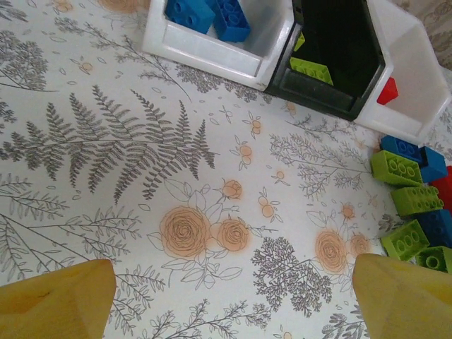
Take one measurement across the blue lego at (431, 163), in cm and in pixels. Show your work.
Physical size ≈ 4.4 cm
Opposite edges: (428, 147), (435, 179)
Size in pixels = sqrt((435 - 428)^2 + (179 - 147)^2) = 33 px
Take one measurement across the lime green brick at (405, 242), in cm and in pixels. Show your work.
Physical size ≈ 3.4 cm
Opposite edges: (397, 229), (414, 256)
Size in pixels = sqrt((414 - 397)^2 + (256 - 229)^2) = 32 px
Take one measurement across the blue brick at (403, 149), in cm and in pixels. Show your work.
Physical size ≈ 5.7 cm
Opposite edges: (381, 140), (421, 156)
Size in pixels = sqrt((421 - 381)^2 + (156 - 140)^2) = 43 px
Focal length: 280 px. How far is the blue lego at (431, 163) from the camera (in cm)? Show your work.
Distance from the camera = focal length * physical size / size in pixels = 280 * 4.4 / 33 = 37.3 cm
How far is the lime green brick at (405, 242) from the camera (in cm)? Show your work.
Distance from the camera = focal length * physical size / size in pixels = 280 * 3.4 / 32 = 29.8 cm
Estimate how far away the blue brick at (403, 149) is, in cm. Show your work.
Distance from the camera = focal length * physical size / size in pixels = 280 * 5.7 / 43 = 37.1 cm
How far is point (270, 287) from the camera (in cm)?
22.6
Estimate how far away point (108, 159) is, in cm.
20.8
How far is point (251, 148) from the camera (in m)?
0.272
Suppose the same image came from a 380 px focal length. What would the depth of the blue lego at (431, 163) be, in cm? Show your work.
Distance from the camera = focal length * physical size / size in pixels = 380 * 4.4 / 33 = 50.7 cm
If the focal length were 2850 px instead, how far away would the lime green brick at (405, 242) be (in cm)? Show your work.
Distance from the camera = focal length * physical size / size in pixels = 2850 * 3.4 / 32 = 302.8 cm
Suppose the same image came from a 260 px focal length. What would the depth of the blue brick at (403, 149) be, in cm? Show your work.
Distance from the camera = focal length * physical size / size in pixels = 260 * 5.7 / 43 = 34.5 cm
